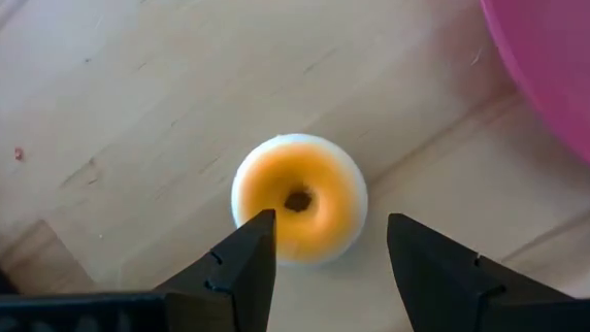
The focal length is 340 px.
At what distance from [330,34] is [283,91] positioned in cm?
2.9

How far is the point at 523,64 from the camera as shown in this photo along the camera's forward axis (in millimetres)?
108

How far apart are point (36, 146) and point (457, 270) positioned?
17.3cm

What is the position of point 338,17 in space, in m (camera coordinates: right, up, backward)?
(0.017, 0.059, -0.132)

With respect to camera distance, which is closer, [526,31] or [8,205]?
[526,31]

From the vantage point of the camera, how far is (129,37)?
142 millimetres

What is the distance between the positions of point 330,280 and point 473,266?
87 mm

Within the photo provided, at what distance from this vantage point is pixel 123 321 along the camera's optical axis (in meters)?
0.036

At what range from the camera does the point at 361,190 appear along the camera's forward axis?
0.413 feet

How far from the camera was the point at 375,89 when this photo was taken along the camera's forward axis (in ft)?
0.439

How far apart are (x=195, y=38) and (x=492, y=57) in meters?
0.119

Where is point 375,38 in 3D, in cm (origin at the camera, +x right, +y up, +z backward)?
(3.2, 5.0, -13.1)

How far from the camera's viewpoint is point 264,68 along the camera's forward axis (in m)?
0.138

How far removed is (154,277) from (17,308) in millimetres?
127

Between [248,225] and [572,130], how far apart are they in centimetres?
11.1

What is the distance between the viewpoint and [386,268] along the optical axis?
0.469ft

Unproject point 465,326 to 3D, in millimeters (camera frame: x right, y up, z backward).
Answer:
(32, -30, -60)

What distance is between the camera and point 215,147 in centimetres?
14.4

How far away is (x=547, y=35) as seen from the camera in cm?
11.1
